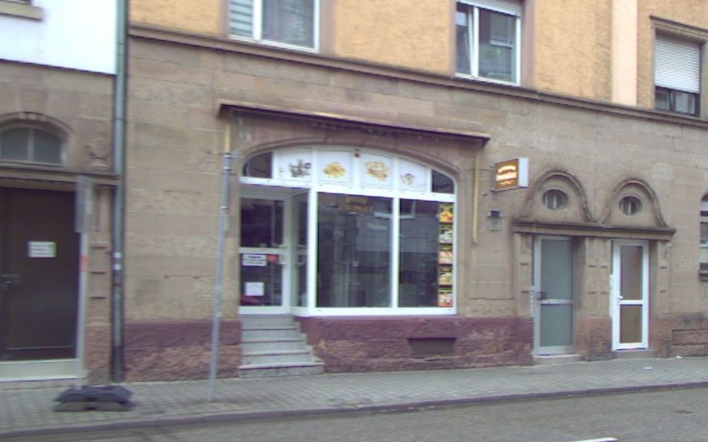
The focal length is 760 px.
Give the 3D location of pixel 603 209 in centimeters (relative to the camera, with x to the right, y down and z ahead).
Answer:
(502, -23, 1503)

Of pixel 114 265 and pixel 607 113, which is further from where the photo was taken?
pixel 607 113

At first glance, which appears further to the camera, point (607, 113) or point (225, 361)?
point (607, 113)

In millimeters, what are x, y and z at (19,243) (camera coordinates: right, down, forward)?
(-4585, 309, 10550)

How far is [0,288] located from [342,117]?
18.3ft

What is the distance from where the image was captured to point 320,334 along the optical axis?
12003mm

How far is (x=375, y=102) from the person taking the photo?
42.2 ft

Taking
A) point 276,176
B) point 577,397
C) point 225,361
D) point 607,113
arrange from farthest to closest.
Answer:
point 607,113 → point 276,176 → point 225,361 → point 577,397

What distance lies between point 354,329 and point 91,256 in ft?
13.9

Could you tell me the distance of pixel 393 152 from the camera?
13.1 m

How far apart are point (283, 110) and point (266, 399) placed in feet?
14.7

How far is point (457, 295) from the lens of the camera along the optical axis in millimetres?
13444

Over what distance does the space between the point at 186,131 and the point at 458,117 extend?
4886 millimetres

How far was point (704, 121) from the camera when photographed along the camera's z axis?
1653cm

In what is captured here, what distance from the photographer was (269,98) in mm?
11932

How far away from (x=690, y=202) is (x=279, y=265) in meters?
9.35

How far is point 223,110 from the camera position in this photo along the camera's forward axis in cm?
1156

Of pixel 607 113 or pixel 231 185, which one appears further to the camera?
pixel 607 113

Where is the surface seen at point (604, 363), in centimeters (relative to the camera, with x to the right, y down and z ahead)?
(460, 250, 1356)

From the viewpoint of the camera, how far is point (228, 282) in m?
11.5

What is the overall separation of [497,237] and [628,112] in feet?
14.0

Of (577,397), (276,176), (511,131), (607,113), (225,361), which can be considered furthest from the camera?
(607,113)

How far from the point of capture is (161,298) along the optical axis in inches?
433
